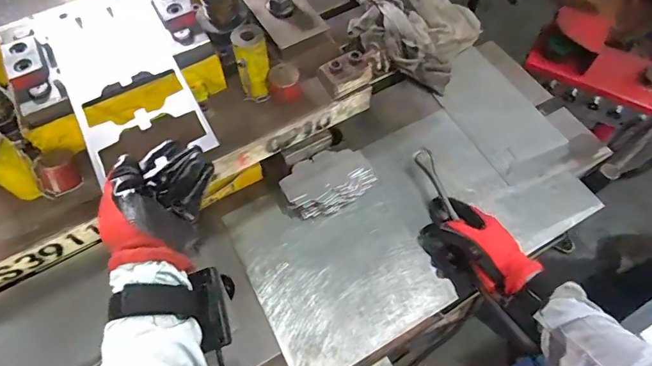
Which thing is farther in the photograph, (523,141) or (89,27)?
(523,141)

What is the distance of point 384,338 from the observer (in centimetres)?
57.5

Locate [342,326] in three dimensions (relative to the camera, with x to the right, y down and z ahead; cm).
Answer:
(2.1, 18.1, 57.5)

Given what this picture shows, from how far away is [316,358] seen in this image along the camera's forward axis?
555 millimetres

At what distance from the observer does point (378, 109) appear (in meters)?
0.726

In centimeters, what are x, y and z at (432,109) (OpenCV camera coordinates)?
(18.5, -12.9, 74.4)

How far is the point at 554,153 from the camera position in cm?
68.4

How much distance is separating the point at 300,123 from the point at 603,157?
0.513m

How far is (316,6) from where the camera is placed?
41.18 inches

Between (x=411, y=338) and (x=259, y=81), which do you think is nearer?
(x=259, y=81)

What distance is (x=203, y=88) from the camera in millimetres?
568

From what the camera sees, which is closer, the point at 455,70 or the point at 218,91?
the point at 218,91

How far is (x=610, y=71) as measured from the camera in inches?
41.91

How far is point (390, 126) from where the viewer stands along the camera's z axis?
73.0cm

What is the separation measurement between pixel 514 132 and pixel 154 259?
0.588 metres

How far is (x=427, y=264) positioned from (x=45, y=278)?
1.591 ft

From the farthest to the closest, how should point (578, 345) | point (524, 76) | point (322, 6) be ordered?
point (322, 6) → point (524, 76) → point (578, 345)

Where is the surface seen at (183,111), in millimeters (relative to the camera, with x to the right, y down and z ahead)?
(-155, -79, 466)

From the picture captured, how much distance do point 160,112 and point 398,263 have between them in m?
0.367

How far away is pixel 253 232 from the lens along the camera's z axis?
2.064ft

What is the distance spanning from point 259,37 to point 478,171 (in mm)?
396

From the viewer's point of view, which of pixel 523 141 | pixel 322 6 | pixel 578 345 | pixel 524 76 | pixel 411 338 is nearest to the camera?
pixel 578 345

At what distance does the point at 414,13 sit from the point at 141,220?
0.623 meters
